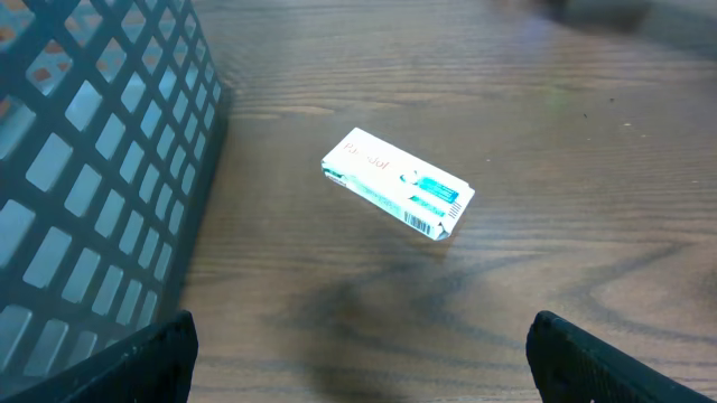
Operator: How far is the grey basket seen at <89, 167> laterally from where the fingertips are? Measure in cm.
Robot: left: 14.0
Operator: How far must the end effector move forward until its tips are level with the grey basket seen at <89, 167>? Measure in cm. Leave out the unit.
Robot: 10.3
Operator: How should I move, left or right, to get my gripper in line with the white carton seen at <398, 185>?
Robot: right
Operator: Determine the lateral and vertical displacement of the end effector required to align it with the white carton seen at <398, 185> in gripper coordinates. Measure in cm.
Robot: right: 3.0, then down: 5.1
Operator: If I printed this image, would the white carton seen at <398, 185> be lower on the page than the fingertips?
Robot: no
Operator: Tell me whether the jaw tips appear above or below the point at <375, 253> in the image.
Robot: below
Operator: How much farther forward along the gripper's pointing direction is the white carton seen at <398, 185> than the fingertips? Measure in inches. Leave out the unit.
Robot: 8.4
